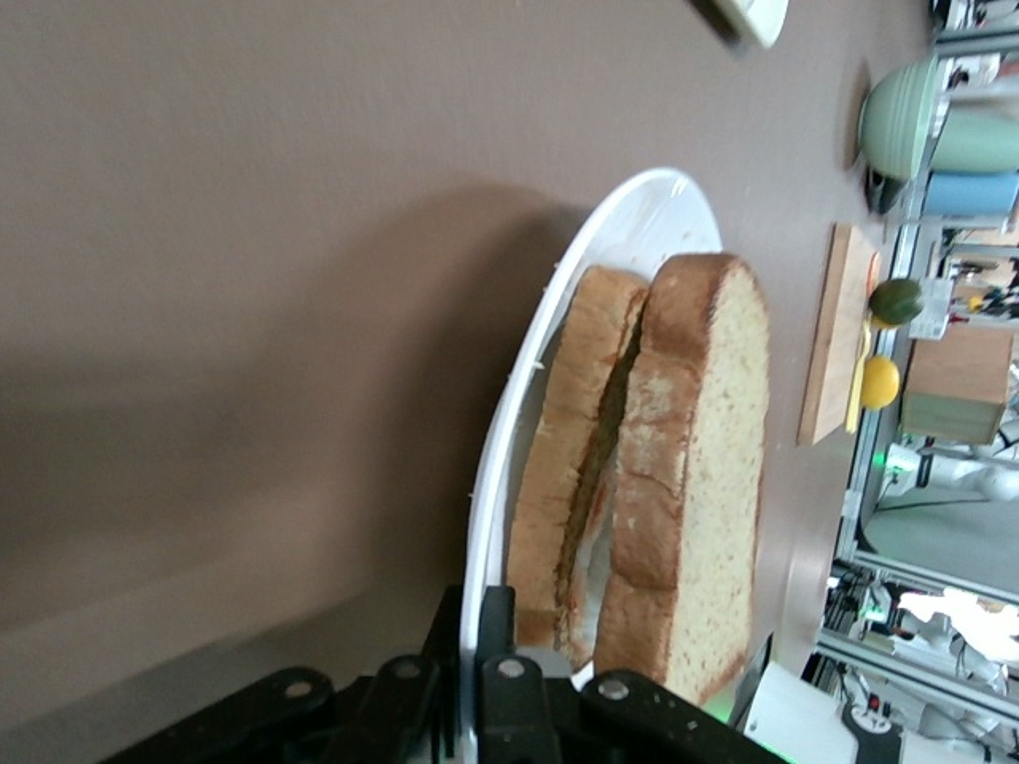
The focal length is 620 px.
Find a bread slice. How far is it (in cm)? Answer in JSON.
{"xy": [585, 397], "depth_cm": 15.6}
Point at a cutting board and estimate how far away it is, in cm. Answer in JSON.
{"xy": [844, 298], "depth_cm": 66.9}
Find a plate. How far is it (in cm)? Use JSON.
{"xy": [656, 218], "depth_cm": 19.2}
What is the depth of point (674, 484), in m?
0.144
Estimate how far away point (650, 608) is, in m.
0.144
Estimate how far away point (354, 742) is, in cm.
9.0
